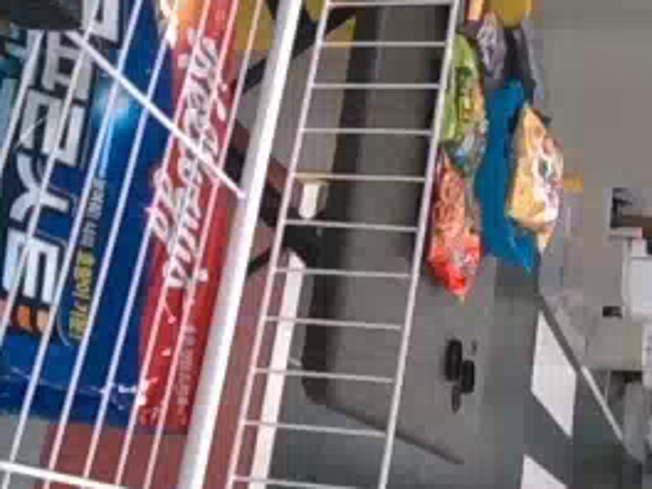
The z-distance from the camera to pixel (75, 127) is 46 centimeters.
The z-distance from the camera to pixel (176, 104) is 48 centimeters.
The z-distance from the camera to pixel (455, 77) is 137 centimeters.
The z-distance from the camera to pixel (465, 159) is 141 centimeters.
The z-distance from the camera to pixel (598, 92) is 193 centimeters.
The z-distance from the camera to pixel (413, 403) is 137 centimeters.
